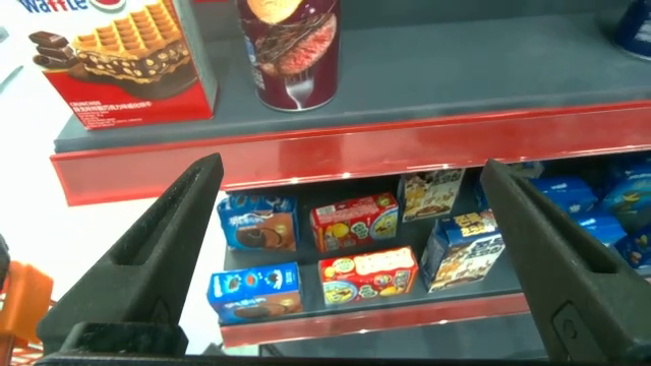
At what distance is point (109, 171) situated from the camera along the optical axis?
0.703ft

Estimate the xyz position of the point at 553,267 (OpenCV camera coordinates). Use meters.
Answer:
(0.060, 0.020, 0.087)

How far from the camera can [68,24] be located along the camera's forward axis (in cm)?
16.8

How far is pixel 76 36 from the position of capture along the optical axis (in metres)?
0.172

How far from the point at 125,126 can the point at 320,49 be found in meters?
0.137

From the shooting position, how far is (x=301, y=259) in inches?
21.66

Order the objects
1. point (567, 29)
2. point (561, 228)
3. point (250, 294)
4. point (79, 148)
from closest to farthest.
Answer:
point (561, 228) → point (79, 148) → point (567, 29) → point (250, 294)

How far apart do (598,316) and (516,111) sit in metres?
0.189

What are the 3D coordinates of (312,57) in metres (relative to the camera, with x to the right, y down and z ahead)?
(-0.007, -0.080, 0.202)

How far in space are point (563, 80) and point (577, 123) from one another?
3.9 centimetres

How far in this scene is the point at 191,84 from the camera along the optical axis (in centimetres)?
20.3

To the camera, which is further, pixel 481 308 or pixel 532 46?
pixel 481 308

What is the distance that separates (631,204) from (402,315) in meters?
0.460

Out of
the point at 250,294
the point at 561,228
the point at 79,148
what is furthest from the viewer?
the point at 250,294

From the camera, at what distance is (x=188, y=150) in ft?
0.707

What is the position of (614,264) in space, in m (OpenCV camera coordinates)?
(0.071, 0.018, 0.081)

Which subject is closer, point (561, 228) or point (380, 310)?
point (561, 228)

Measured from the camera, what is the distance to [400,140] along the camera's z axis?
22.4 cm

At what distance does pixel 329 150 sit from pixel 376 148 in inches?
1.27

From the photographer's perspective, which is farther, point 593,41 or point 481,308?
point 481,308

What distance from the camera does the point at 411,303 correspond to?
1.629ft

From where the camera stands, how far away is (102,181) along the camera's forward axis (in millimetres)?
216

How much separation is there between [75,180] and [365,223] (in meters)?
0.389
